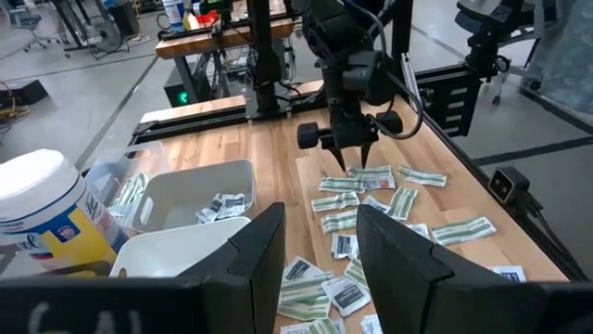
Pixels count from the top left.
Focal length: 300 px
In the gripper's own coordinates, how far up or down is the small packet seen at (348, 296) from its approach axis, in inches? Down 9.5 in
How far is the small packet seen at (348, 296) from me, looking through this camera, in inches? 15.8 in
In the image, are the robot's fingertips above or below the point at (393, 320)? Above
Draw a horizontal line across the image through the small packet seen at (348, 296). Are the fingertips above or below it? Above
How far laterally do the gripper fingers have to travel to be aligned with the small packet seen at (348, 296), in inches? Right 2.2 in
